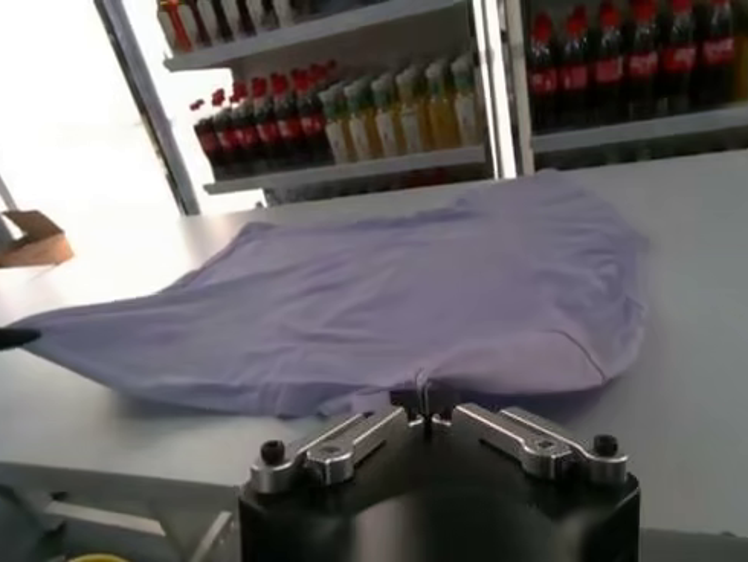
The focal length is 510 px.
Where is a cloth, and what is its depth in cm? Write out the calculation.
Location: (420, 292)
Edges: (40, 337), (642, 273)
Span in pixels = √((642 − 40)² + (337 − 273)²) = 605 px
True span ≈ 54.2 cm
Depth = focal length × true span / span in pixels = 510 × 54.2 / 605 = 45.7 cm
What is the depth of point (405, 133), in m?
1.303
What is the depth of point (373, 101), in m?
1.322
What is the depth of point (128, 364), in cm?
46.4
